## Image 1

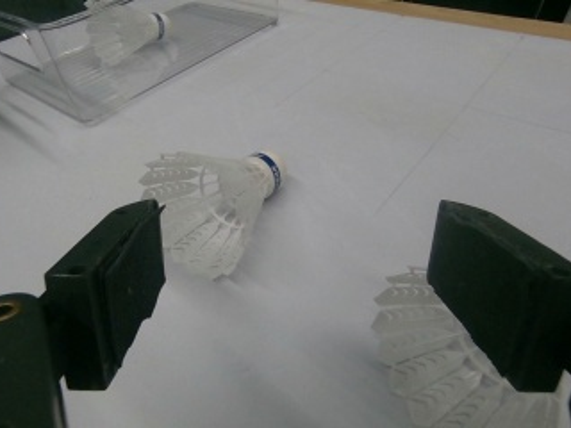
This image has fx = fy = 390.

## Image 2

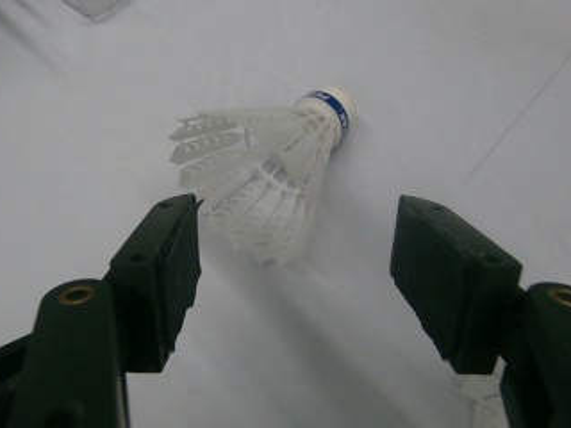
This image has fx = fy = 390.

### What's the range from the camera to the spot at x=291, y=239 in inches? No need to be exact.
around 6 inches

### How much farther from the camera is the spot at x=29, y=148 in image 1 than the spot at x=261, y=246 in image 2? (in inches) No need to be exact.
5 inches

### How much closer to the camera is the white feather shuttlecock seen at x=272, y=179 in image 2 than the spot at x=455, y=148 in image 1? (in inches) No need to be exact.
3 inches

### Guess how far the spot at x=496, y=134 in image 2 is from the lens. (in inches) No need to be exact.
around 7 inches

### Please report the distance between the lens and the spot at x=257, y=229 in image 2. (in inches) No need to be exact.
around 6 inches

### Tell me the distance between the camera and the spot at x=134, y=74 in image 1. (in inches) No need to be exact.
around 14 inches

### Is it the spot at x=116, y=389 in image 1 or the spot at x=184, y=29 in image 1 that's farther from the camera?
the spot at x=184, y=29 in image 1

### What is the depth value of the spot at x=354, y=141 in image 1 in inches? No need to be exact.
around 10 inches

